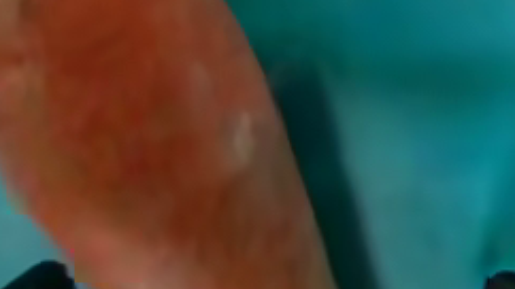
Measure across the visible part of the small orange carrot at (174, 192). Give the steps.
Real size ≈ 2.6 cm
Opposite edges: (60, 249), (285, 137)
Size in the image = √((285 − 60)² + (249 − 137)²) = 251 px
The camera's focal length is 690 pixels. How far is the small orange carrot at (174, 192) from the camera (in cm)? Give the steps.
Depth = focal length × real size / size in the image = 690 × 2.6 / 251 = 7.1 cm
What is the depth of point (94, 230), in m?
0.07
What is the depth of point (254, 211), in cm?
7.2
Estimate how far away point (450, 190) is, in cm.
9.5
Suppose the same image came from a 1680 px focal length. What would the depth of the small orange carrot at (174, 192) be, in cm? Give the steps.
Depth = focal length × real size / size in the image = 1680 × 2.6 / 251 = 17.4 cm
